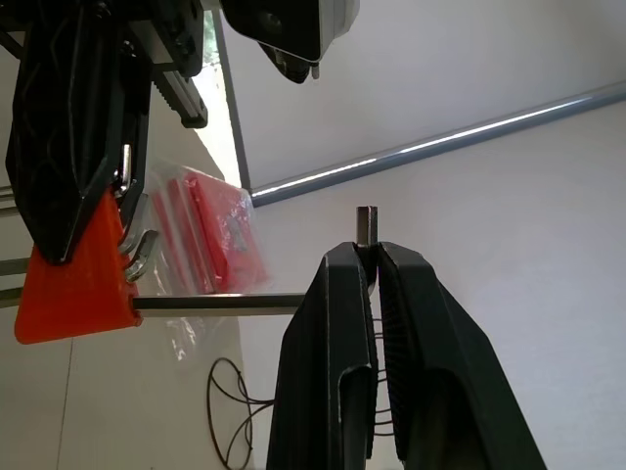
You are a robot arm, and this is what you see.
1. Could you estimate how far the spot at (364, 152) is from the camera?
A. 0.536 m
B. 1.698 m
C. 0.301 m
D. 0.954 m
D
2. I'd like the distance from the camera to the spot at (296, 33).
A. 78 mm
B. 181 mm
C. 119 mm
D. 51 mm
C
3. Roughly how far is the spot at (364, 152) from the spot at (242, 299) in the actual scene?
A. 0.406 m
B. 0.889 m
B
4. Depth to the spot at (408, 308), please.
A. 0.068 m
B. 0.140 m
A
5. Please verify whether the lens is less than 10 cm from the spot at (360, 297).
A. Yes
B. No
A
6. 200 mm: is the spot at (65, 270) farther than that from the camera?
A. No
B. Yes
A
